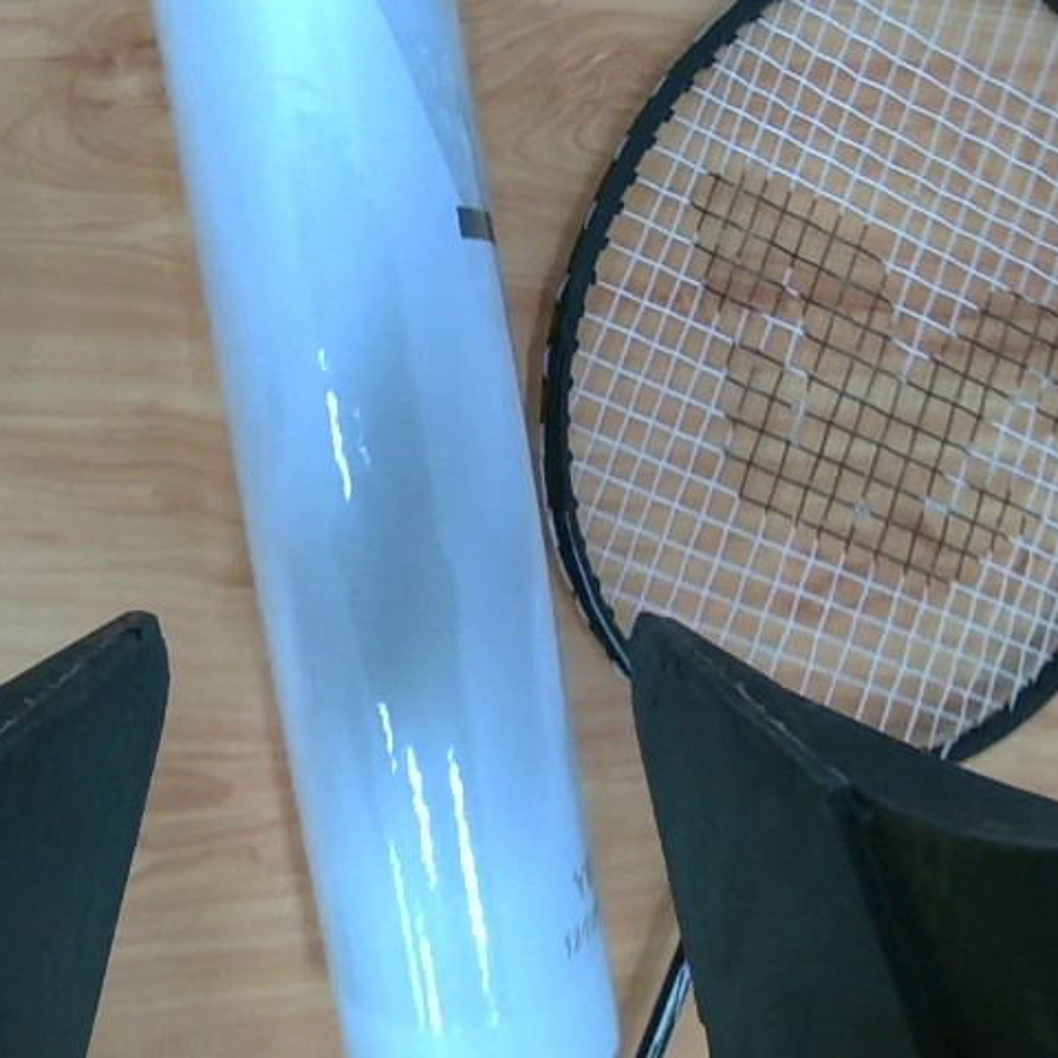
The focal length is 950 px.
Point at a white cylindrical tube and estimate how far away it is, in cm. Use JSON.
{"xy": [318, 87], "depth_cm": 17.4}
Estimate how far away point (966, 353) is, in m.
0.273
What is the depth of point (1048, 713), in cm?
29.5
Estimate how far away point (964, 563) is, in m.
0.276
